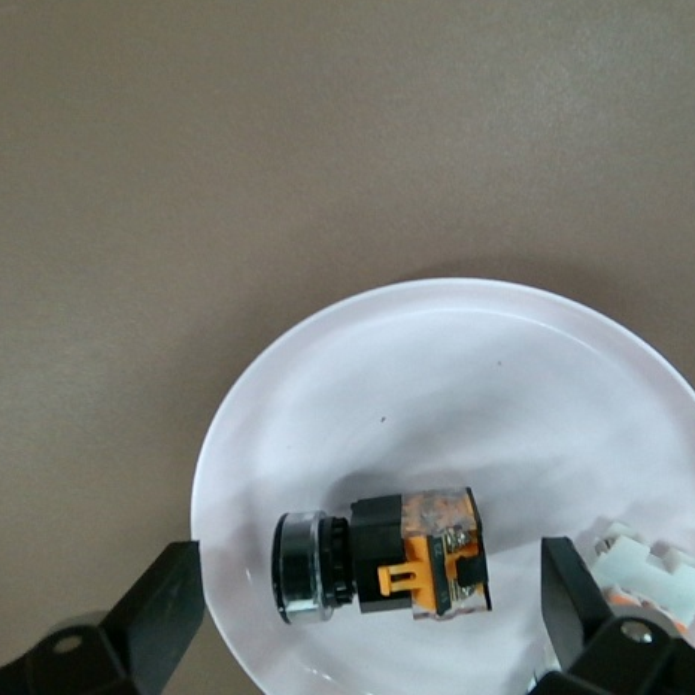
Prompt: What's the remaining forward stroke to the plate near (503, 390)?
A: 0.018 m B: 0.036 m C: 0.145 m D: 0.072 m
Response: B

Prompt: Point the gripper at the plate: going by the camera picture, up or down?
A: up B: down
Response: A

Prompt: Looking down from my wrist, is the plate off to my left?
A: Yes B: No
Response: B

